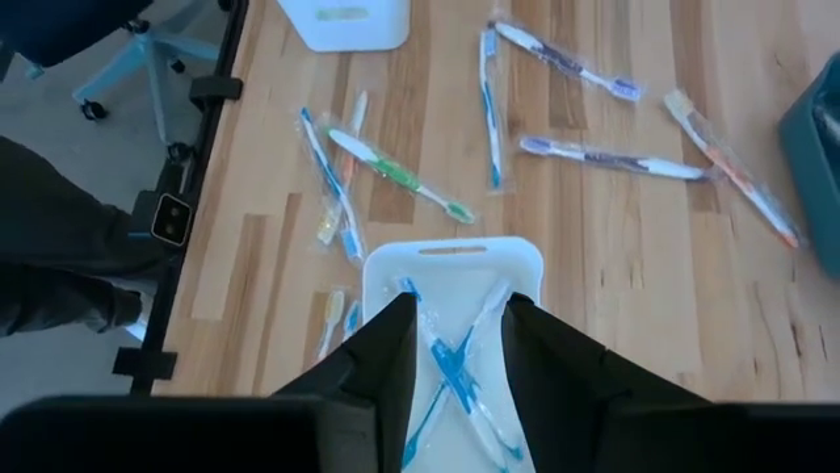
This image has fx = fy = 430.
Q: Which is nearer to the fingers' tips: the teal plastic tray @ [811, 151] or the blue-and-white toothbrush @ [351, 237]?
A: the blue-and-white toothbrush
Q: Depth to the small white tray @ [453, 268], please. [inches]
A: ~15.2 in
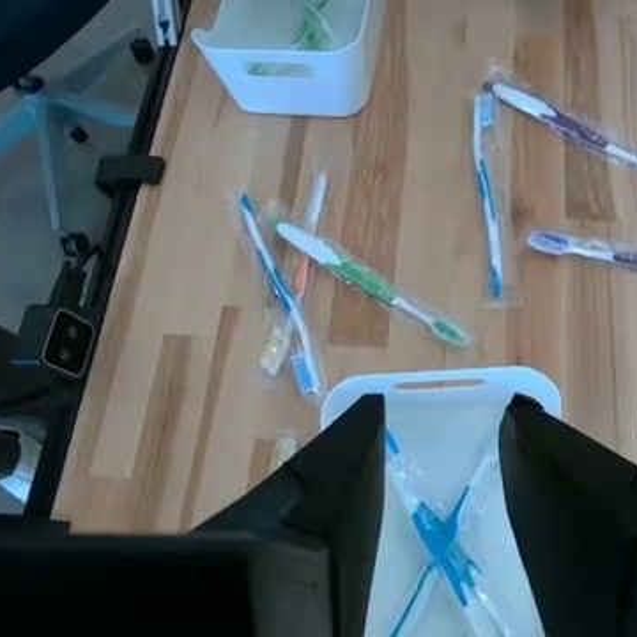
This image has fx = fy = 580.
Q: Depth to the white tray @ [446, 404], please. [inches]
A: ~15.1 in
